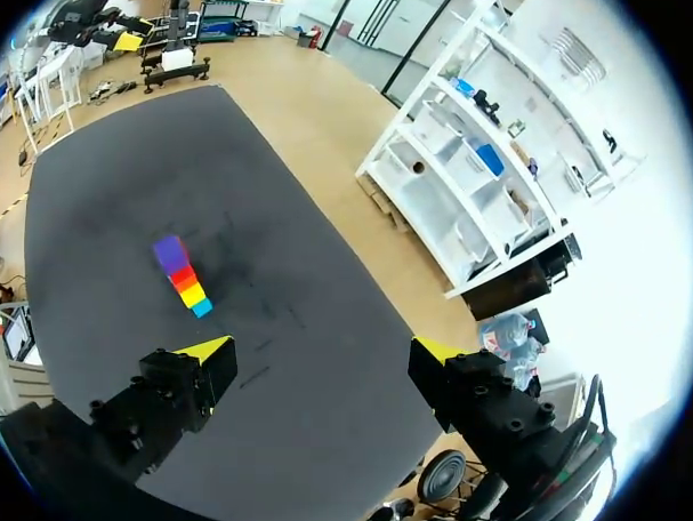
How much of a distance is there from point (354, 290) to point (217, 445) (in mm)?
378

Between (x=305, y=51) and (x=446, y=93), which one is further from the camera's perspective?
(x=305, y=51)

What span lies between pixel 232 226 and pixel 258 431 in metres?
0.36

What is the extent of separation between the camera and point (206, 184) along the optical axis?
416 millimetres

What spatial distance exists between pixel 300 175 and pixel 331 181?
0.22 metres

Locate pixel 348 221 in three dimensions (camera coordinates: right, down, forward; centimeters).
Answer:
(1.5, -24.7, 150.7)

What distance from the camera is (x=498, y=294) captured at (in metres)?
1.45

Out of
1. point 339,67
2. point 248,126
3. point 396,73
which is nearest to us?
point 248,126

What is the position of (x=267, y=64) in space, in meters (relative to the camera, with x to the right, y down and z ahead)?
(-0.855, -2.231, 1.961)

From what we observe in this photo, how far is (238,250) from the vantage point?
0.40 meters

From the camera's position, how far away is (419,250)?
167.0cm

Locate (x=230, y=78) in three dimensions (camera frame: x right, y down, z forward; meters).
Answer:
(-1.085, -1.752, 1.619)

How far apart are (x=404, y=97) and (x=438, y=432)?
10.904 ft

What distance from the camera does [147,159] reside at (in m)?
0.37

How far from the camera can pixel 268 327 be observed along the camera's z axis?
1.215 ft

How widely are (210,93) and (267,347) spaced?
29.16 inches

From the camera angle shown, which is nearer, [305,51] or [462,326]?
[462,326]

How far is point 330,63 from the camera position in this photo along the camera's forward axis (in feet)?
8.53

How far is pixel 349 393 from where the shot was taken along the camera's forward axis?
0.38 m

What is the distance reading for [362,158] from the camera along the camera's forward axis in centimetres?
185.0

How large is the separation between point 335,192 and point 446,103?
3.495 feet

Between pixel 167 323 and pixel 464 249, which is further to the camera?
pixel 464 249

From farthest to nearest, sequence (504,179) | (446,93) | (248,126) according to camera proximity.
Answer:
(504,179) → (446,93) → (248,126)
